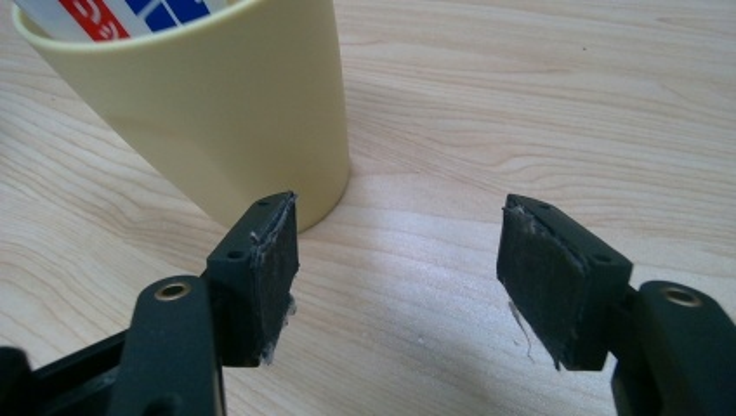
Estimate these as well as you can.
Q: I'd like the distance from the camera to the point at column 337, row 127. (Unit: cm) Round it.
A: ~14 cm.
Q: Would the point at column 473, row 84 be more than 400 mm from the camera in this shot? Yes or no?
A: No.
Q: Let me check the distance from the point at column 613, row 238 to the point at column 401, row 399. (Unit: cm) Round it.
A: ~10 cm.
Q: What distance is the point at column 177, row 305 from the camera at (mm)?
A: ~62 mm.
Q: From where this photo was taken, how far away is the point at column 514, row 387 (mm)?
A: ~125 mm.
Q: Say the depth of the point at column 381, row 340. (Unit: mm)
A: ~139 mm.
